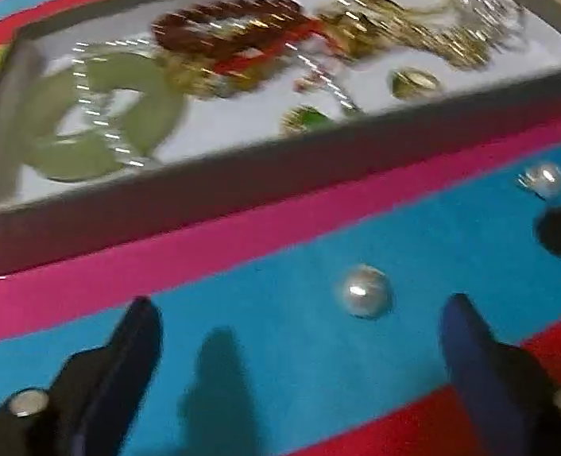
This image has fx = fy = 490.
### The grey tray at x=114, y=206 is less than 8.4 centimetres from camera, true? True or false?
false

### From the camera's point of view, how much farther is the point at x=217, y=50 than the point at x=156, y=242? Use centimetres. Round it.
How much farther the point at x=217, y=50 is than the point at x=156, y=242 from the camera: 5 centimetres.

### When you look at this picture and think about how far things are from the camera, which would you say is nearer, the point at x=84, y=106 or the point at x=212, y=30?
In the depth comparison of the point at x=84, y=106 and the point at x=212, y=30, the closer one is the point at x=84, y=106.

